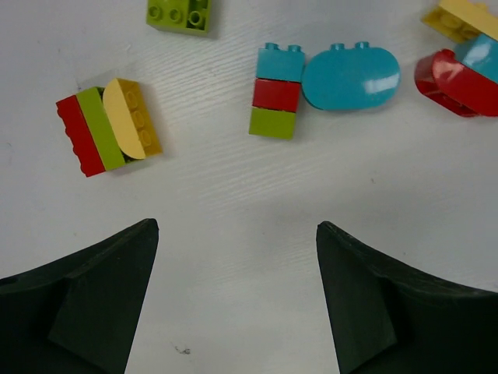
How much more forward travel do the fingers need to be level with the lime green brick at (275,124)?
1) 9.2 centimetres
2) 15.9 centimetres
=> 1
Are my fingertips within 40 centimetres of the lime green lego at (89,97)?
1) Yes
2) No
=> 1
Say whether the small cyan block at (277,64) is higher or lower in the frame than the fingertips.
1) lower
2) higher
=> 2
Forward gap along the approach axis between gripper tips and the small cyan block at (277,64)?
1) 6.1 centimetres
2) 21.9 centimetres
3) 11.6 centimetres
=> 3
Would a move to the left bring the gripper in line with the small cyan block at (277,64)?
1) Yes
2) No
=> 2
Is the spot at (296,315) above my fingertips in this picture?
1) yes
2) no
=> 2
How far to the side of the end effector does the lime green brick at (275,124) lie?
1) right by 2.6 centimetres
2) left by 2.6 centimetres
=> 1
